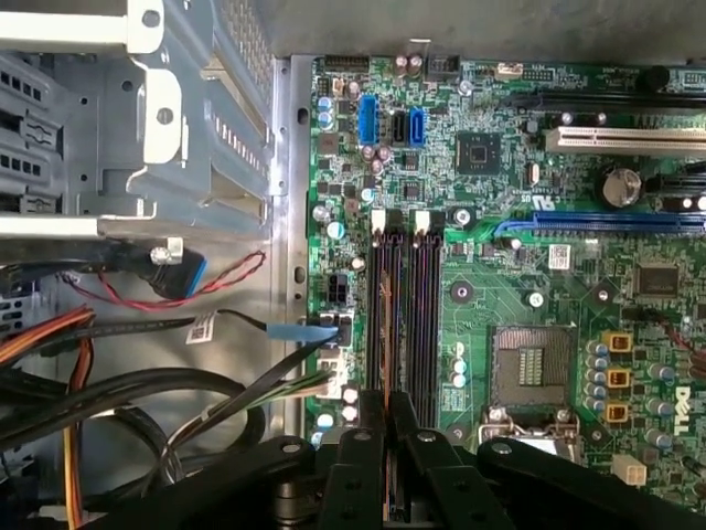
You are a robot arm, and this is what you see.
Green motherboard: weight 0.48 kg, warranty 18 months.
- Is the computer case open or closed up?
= The case is open, with its insides exposed.
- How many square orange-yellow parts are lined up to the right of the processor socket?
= There are three of them.
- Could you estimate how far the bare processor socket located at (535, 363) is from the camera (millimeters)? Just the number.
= 229
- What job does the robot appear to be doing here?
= Installing a memory stick
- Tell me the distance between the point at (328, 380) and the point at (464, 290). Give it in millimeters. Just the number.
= 85
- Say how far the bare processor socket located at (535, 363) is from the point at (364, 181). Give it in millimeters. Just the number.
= 131
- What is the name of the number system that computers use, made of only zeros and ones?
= Binary
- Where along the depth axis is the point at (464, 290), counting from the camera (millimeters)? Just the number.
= 227
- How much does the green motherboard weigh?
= 0.48 kg
